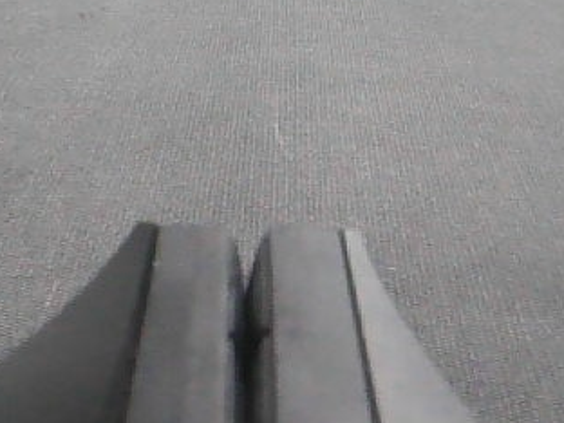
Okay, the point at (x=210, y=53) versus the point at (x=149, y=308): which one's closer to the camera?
point at (x=149, y=308)

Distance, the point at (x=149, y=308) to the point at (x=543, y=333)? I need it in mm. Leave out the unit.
223

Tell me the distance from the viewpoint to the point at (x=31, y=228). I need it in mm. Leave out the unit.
325

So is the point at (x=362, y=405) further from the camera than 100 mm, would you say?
No

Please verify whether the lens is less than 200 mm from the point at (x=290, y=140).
No

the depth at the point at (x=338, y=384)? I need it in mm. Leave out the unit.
89

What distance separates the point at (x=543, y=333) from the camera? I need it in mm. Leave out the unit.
297

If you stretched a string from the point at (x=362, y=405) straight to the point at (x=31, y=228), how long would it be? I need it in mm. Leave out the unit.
259

